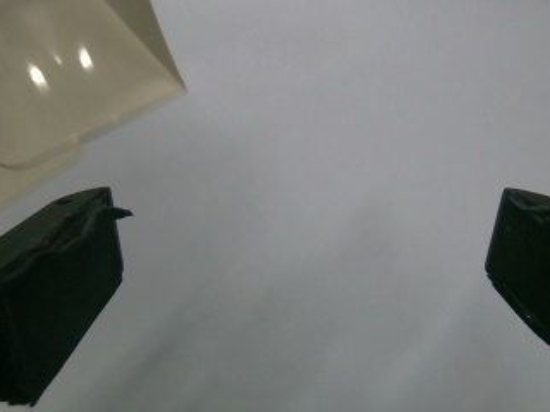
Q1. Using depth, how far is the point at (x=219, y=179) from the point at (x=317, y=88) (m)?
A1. 0.08 metres

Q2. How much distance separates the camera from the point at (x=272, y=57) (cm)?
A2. 22 centimetres

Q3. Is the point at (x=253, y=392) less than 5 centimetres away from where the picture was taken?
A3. No

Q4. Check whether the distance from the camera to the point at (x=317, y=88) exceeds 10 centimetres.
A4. Yes

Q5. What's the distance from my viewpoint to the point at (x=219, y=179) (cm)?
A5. 17 centimetres

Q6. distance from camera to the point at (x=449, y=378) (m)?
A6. 0.14 metres

